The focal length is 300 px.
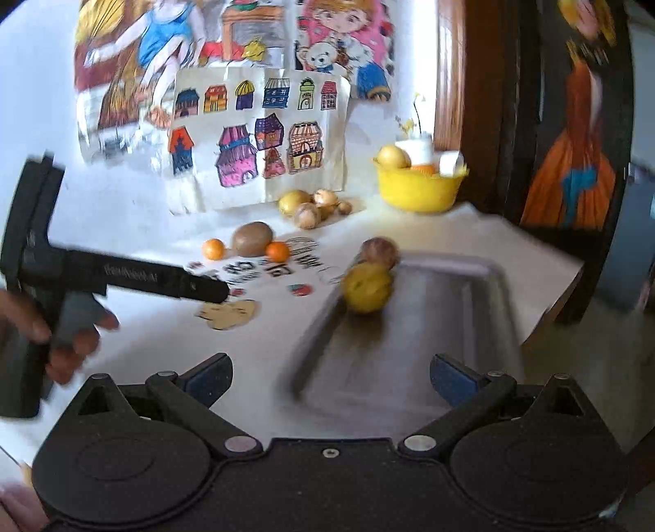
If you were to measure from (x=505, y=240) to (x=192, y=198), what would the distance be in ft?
1.86

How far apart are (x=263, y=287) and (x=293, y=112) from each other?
35.4 cm

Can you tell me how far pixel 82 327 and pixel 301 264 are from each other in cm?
29.8

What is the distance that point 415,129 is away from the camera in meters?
0.60

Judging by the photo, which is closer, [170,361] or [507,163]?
[170,361]

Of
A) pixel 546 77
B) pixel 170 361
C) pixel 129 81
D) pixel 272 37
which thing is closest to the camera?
pixel 170 361

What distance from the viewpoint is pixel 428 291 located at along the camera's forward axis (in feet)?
1.17

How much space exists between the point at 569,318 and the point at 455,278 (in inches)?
51.33

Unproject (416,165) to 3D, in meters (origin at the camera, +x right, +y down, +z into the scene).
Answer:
(0.168, -0.230, 0.558)

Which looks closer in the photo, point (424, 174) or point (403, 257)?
point (403, 257)

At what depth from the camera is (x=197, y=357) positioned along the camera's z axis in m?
0.27

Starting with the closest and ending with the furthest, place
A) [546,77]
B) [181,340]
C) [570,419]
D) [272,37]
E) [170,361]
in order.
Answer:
1. [570,419]
2. [170,361]
3. [181,340]
4. [272,37]
5. [546,77]

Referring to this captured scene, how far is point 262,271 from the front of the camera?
1.334ft

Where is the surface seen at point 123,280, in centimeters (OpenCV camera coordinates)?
(-12.5, -0.1, 15.5)

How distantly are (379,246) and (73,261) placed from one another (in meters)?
0.32

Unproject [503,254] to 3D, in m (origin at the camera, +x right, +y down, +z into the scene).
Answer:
(0.289, -0.046, 0.454)

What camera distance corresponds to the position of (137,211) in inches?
17.10

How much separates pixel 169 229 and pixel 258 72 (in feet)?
1.03

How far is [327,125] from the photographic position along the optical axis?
56.1 centimetres

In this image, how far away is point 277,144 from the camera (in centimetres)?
52.3

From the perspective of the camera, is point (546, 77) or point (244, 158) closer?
point (244, 158)

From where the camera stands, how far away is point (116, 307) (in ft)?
1.06

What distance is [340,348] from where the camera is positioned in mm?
279
